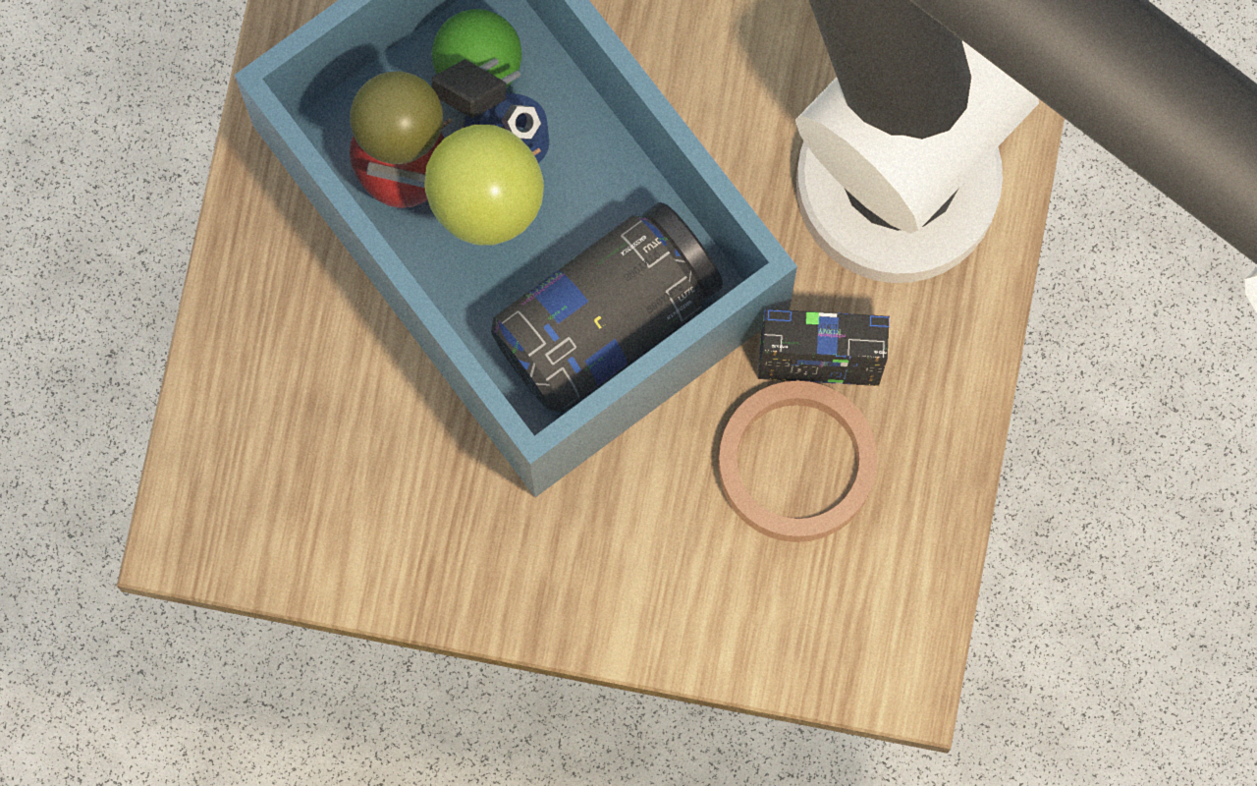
Give the depth of the nut seen at (529,125) relative to the camera. No need to be exact. Don't use digits.
Eight feet
Is the ball seen at (477,42) set back farther from the camera than the spot at (1055,230)?
No
Work out how far the spot at (996,547) is from the camera's viewpoint. No need to be exact. Don't use digits.
Eleven feet
How much extra distance from the camera does the spot at (1142,757) have compared with the spot at (470,204)? No need to be exact. Don't use digits.
Three feet
What's the distance between the ball seen at (477,42) and the box seen at (823,347)? No need to be exact. Don't use digits.
One foot
In the actual world, the nut seen at (529,125) is how far from the spot at (1055,230)? No need to be exact. Don't use digits.
Three feet
Any idea how far the spot at (598,401) is from the spot at (407,51)? No need to be exact. Don't use digits.
One foot
